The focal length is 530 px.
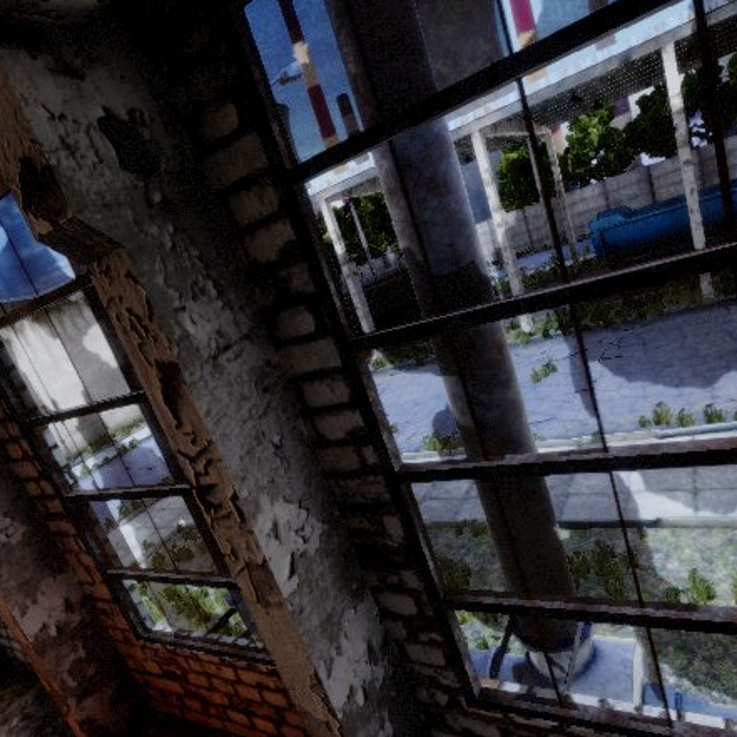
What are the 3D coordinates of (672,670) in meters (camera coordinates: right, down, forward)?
(3.36, 3.35, 5.80)

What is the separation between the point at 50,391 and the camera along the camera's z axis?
28226 mm

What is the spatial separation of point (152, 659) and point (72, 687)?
1.01 metres

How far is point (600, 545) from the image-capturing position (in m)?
7.52

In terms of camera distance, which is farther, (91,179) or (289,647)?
(289,647)

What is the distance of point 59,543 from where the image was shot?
6494mm

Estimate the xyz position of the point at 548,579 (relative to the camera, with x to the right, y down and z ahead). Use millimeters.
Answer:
(1565, 1840, 4587)

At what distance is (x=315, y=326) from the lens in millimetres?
3484

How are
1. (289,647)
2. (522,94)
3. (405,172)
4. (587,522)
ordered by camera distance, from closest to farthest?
(289,647) → (405,172) → (587,522) → (522,94)

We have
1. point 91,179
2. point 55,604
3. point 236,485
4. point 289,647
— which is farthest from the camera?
point 55,604

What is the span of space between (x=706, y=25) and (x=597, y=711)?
18.8 m

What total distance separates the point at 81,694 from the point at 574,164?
4798cm

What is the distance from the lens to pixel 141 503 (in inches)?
668

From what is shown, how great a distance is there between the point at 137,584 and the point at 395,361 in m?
15.4

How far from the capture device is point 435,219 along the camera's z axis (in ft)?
12.9

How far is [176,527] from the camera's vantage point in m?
14.1

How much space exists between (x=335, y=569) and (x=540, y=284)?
1135 inches

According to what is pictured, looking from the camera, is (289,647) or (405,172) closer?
(289,647)

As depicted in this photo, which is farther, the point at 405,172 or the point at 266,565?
the point at 405,172

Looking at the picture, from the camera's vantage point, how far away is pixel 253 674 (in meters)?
5.47

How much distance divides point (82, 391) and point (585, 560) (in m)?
29.3

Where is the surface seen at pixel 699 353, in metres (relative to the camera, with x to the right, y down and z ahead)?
(8.48, -0.35, 14.07)

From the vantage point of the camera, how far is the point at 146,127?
10.3 feet
